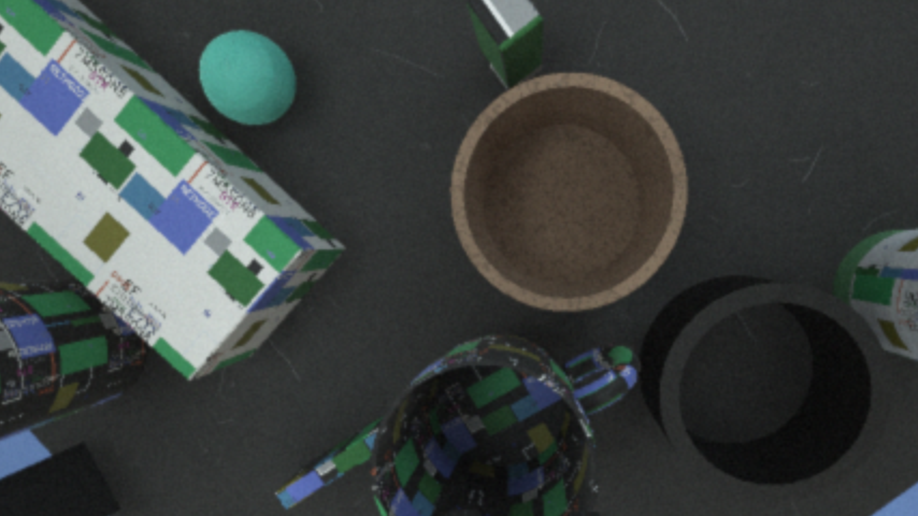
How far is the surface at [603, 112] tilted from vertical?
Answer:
approximately 2 deg
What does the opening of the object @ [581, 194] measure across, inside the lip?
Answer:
approximately 7.8 centimetres
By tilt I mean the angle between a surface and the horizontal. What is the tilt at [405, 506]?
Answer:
approximately 89 deg
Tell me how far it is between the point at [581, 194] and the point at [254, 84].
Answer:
approximately 15.2 centimetres
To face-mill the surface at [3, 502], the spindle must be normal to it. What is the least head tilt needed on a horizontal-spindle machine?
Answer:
approximately 0 deg
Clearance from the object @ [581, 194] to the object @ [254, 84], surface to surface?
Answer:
approximately 9.0 centimetres
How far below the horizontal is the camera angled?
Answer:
approximately 82 deg
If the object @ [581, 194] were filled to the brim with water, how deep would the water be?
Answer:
approximately 5.9 centimetres
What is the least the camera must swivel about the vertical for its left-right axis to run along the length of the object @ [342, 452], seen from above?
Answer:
approximately 34 deg
